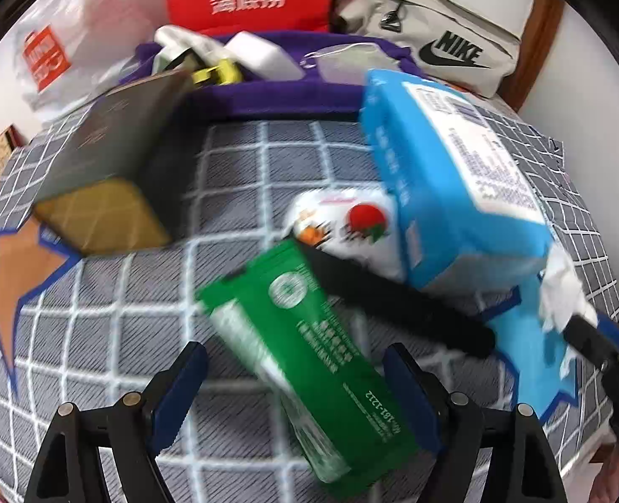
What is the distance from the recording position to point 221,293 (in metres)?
0.111

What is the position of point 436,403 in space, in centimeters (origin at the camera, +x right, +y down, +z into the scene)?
(4.3, 4.8, 6.7)

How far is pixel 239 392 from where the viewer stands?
0.330ft

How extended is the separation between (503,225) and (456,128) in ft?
0.220

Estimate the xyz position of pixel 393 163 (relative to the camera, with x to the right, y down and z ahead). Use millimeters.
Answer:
(50, -53, 143)

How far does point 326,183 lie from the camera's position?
16.4cm

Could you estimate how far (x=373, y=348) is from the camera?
11.5 cm

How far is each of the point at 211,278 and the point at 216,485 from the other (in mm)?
106

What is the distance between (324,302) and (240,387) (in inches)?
2.15

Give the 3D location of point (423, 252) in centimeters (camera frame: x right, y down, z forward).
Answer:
(5.3, 0.0, 11.3)

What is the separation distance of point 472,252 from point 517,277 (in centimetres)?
6.6

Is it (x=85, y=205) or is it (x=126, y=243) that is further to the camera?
(x=126, y=243)

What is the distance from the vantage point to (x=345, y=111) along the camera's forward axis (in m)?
0.190

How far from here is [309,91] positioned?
0.567 ft

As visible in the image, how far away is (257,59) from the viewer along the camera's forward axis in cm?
17.5

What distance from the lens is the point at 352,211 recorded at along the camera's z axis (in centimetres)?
13.6

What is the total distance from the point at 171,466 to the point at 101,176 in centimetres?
13.6

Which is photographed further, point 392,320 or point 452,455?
point 392,320

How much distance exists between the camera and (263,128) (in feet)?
0.618

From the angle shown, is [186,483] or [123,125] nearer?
[186,483]

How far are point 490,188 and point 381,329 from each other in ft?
0.293

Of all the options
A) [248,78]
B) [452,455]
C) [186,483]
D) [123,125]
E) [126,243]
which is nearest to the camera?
[452,455]

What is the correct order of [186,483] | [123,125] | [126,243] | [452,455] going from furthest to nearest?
1. [126,243]
2. [123,125]
3. [186,483]
4. [452,455]
